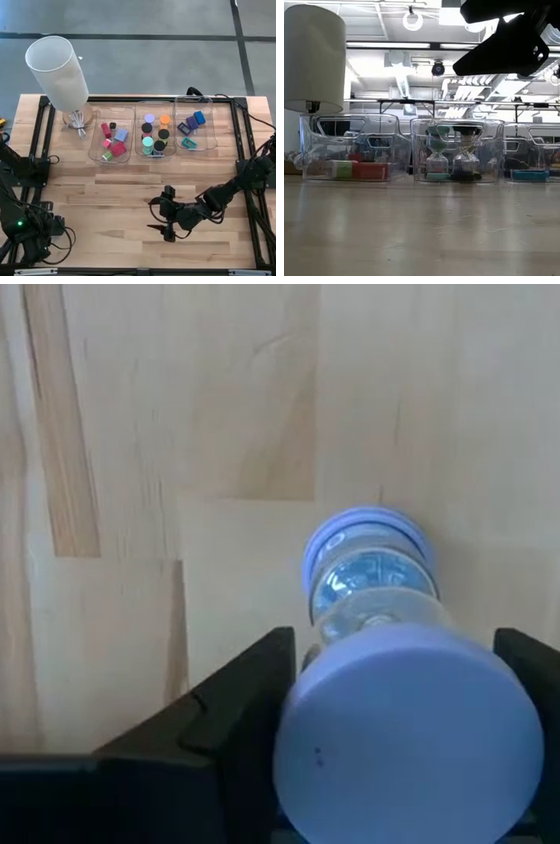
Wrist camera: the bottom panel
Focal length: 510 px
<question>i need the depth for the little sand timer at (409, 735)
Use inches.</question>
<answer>Maybe 2.9 in.</answer>
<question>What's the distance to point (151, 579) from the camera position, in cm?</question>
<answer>About 18.1 cm.</answer>
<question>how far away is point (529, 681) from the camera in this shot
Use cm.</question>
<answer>The camera is 7.7 cm from point (529, 681).</answer>
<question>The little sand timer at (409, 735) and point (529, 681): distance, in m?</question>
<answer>Roughly 0.022 m.</answer>
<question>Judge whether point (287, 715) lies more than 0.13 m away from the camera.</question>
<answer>no</answer>
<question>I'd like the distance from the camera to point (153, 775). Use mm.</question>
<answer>Estimated at 45 mm.</answer>
